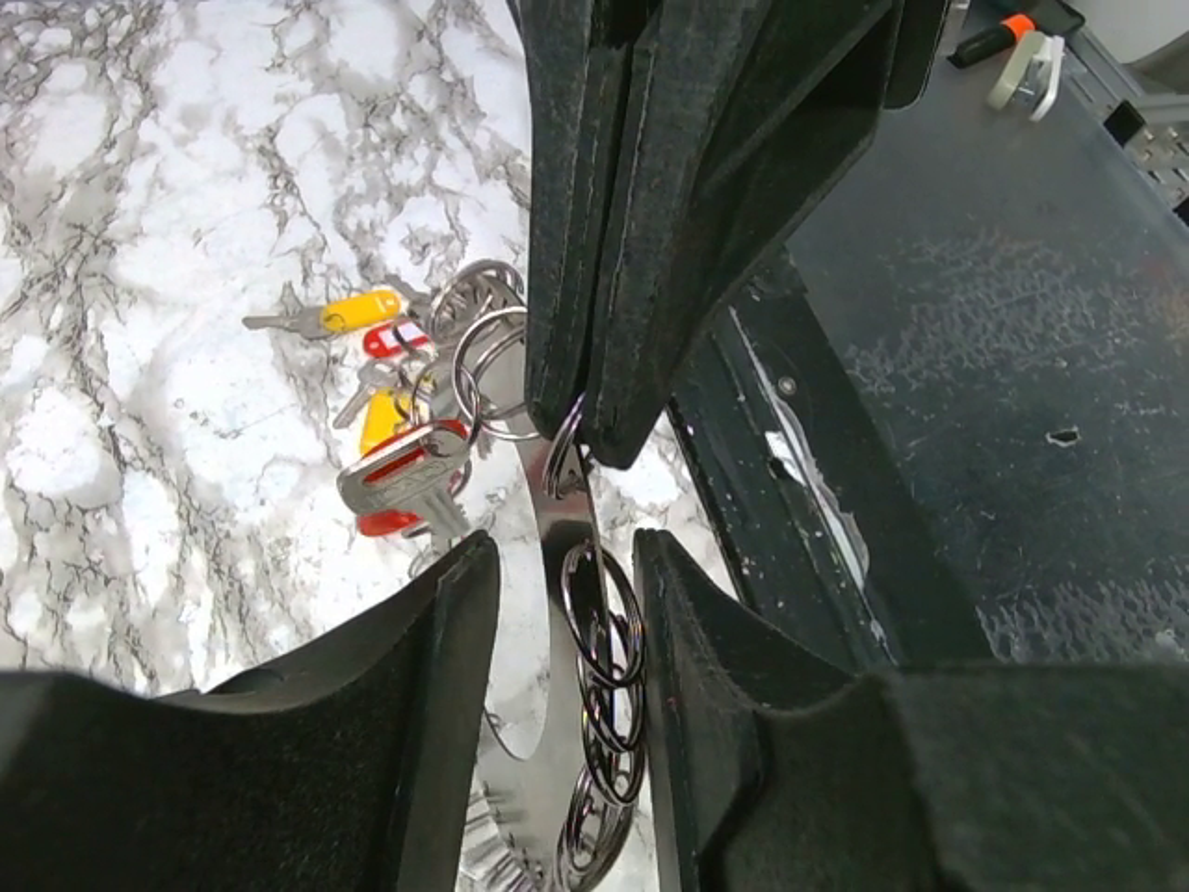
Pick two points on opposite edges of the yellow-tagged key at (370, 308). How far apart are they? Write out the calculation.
True span ~ 5.0 cm
Opposite edges: (320, 323), (401, 300)
Span in pixels = sqrt((401 - 320)**2 + (323 - 300)**2) = 84 px
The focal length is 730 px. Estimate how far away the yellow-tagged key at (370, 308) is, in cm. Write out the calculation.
Depth = focal length * true span / span in pixels = 730 * 5.0 / 84 = 43.5 cm
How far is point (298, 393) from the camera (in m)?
0.418
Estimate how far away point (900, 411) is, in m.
0.479
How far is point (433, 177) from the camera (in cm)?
51.2
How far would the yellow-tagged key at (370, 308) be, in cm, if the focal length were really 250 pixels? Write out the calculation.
Depth = focal length * true span / span in pixels = 250 * 5.0 / 84 = 14.9 cm
